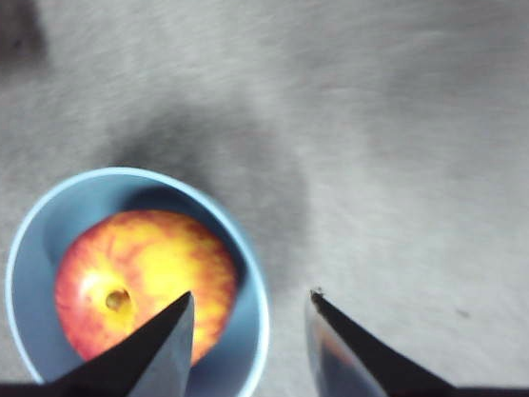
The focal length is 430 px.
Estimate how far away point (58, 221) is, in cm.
19.7
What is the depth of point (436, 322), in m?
0.209
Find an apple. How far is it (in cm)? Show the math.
Pixel: (140, 278)
Endpoints: (55, 282), (235, 289)
Size in the image = √((235 - 55)² + (289 - 282)²) = 180 px
True size ≈ 7.7 cm
Distance = focal length × true size / size in the image = 430 × 7.7 / 180 = 18.4 cm
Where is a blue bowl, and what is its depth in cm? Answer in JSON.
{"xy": [36, 230], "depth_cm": 19.1}
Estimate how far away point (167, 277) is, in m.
0.172
